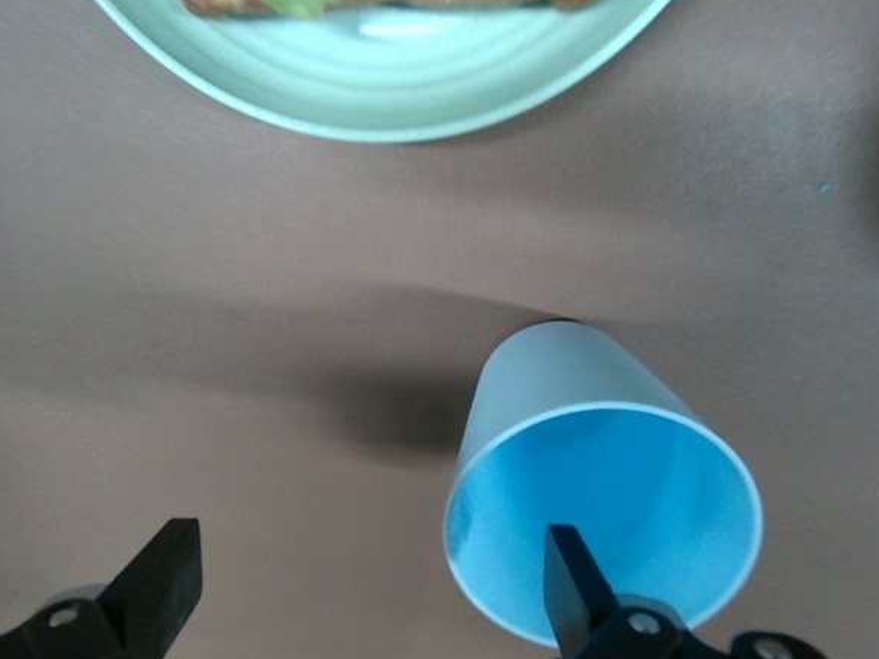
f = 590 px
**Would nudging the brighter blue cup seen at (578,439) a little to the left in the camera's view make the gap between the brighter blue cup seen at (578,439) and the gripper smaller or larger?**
smaller

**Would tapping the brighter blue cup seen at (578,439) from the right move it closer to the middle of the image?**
yes

